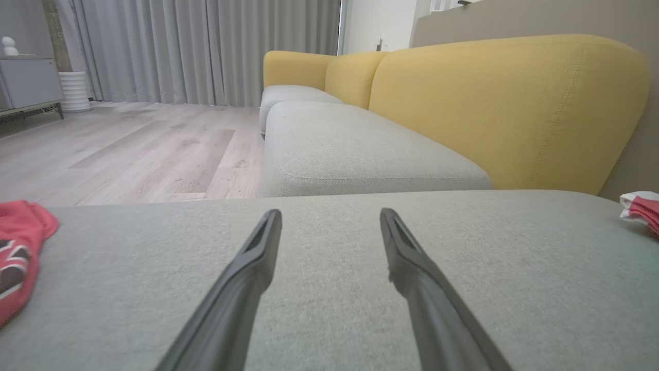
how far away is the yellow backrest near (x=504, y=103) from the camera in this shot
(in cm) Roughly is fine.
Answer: ~65 cm
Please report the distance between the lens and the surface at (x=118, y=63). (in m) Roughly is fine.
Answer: ~2.78 m
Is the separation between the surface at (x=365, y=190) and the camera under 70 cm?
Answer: yes
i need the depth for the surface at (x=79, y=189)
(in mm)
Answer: ~1038 mm
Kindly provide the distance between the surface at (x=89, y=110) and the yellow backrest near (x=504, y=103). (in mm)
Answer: ~3391 mm
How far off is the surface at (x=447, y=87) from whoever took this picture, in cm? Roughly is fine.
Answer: ~87 cm
